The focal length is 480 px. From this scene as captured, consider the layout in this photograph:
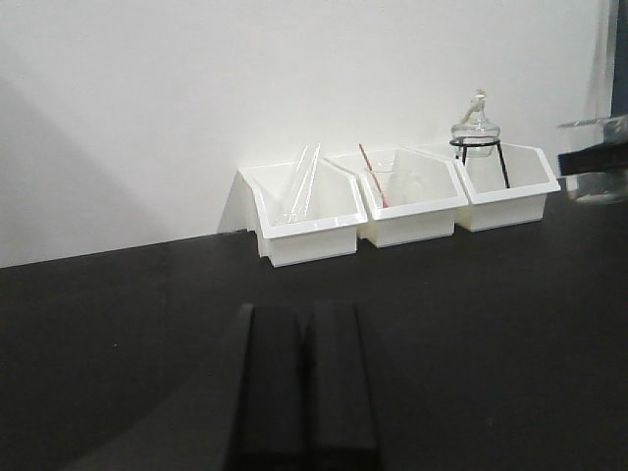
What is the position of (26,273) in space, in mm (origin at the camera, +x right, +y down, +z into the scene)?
(-429, 93, 758)

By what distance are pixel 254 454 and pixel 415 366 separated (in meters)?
0.397

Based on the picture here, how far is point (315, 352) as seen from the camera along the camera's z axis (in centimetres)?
9.2

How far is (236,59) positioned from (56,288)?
1.474 ft

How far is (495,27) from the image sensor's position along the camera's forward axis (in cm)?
91.0

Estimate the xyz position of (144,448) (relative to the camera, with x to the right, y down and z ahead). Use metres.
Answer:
(-0.021, 0.031, 0.065)

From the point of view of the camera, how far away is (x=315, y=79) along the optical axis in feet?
2.781

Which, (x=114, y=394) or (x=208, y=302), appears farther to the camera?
(x=208, y=302)

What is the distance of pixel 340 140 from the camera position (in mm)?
889

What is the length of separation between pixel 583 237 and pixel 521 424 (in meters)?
0.435

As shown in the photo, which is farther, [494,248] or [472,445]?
[494,248]

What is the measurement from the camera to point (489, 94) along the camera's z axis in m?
0.942

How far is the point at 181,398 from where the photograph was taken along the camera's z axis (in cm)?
7.9

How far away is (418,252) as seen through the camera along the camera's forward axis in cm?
70.0

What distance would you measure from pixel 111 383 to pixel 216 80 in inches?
20.33

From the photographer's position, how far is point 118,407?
1.382ft

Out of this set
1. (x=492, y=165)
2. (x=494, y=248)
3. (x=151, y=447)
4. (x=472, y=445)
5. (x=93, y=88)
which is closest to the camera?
(x=151, y=447)

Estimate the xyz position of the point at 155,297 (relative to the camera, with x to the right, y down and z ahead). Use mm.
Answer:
(-192, 110, 633)

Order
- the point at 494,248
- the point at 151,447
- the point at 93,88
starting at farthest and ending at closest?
the point at 93,88 > the point at 494,248 > the point at 151,447

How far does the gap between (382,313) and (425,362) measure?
0.330 ft

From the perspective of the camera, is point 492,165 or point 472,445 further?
point 492,165

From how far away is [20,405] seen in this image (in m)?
0.435

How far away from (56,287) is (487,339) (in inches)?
22.56
